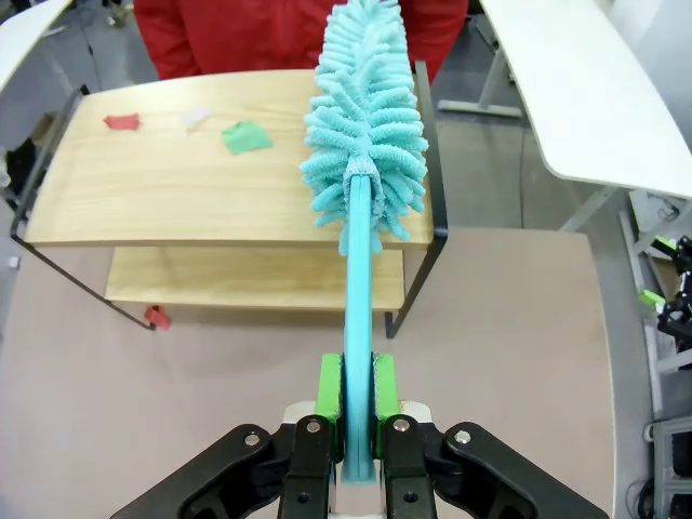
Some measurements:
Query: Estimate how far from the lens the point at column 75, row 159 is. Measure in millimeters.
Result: 326 millimeters
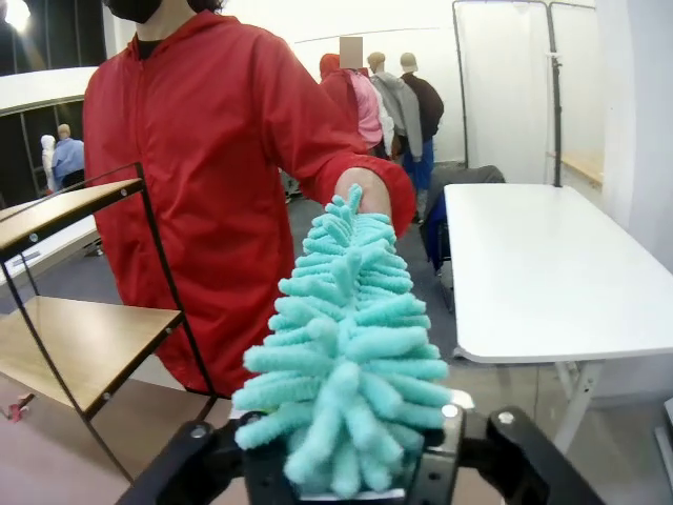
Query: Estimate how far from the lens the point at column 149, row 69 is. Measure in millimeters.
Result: 511 millimeters
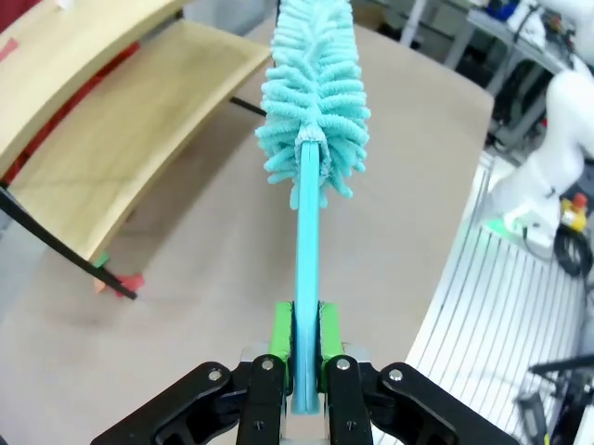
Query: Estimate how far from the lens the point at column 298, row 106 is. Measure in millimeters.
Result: 174 millimeters
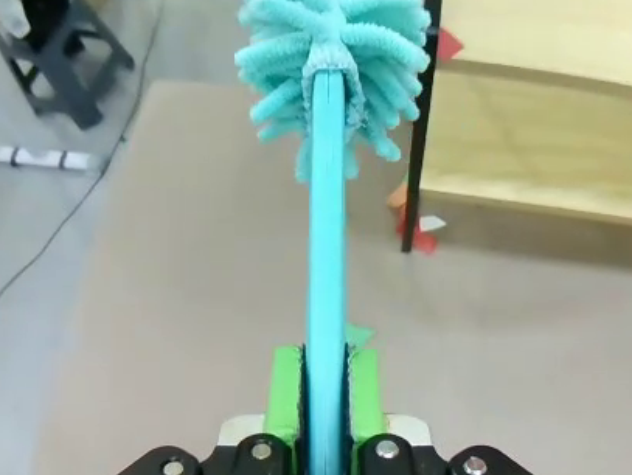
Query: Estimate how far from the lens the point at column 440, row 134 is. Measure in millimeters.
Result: 505 millimeters
